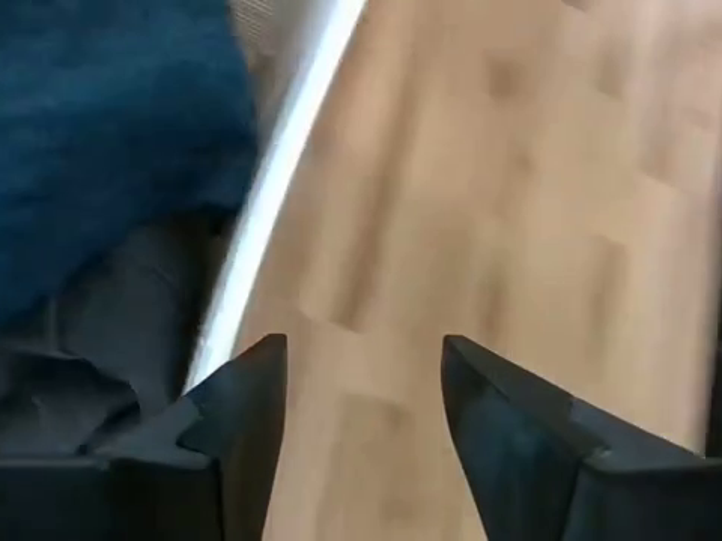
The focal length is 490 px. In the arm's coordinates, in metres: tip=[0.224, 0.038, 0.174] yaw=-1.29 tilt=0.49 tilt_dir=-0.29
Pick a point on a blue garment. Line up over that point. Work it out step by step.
Blue garment: pixel (47, 114)
Where the gripper would land: (254, 324)
Error right in the picture ≈ -0.109 m
Error up in the picture ≈ 0.106 m
Picture right, in the arm's axes = (cos(yaw), sin(yaw)) = (cos(-1.29), sin(-1.29)) = (0.277, -0.961)
Picture up, in the arm's axes = (-sin(yaw), cos(yaw)) = (0.961, 0.277)
Move = error right × picture right + error up × picture up = -0.109 × (0.277, -0.961) + 0.106 × (0.961, 0.277) = (0.072, 0.134) m
Target = tip + move = (0.224, 0.038) + (0.072, 0.134) = (0.296, 0.172) m
Length of the move = √(0.072² + 0.134²) = 0.152 m
Lined up before moving (within 0.02 m)? 0.152 ≥ 0.02, so no
